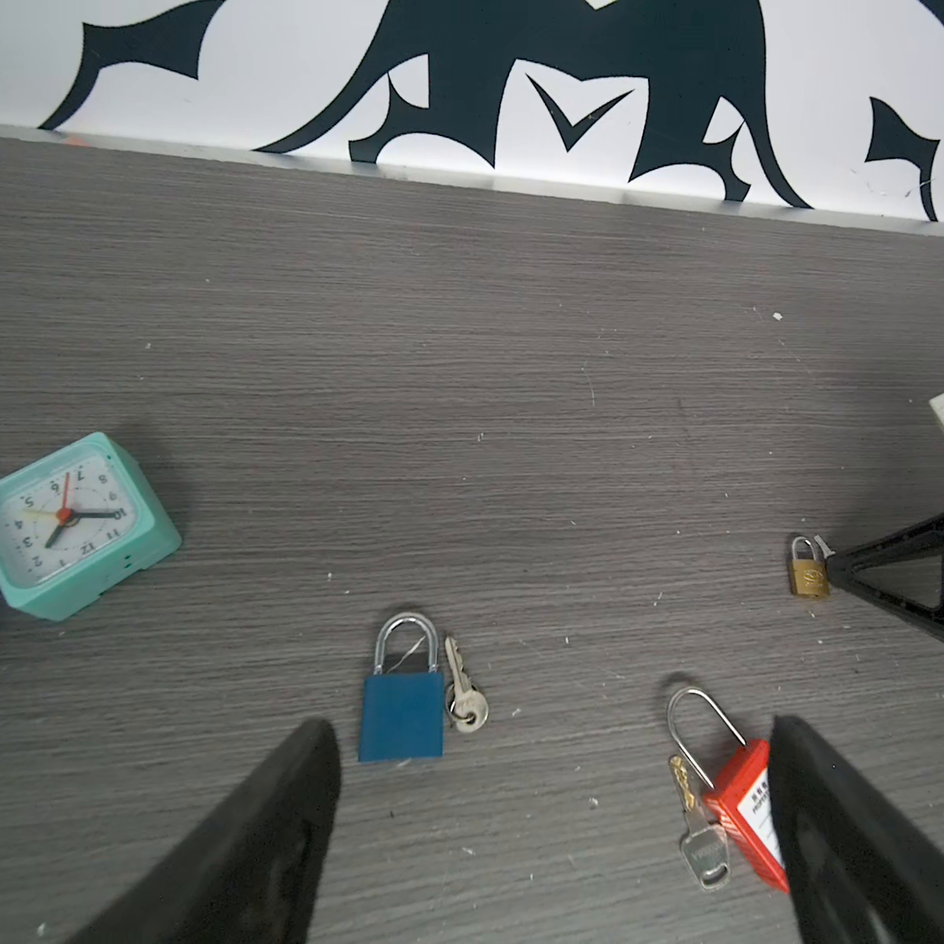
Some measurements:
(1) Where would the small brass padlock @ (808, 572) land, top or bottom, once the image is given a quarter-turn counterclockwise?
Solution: top
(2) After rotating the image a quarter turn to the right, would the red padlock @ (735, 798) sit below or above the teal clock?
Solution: below
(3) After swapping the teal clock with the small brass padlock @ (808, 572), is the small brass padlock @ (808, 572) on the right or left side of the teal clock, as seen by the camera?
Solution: left
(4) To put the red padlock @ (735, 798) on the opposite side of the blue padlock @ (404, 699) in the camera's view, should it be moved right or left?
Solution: left
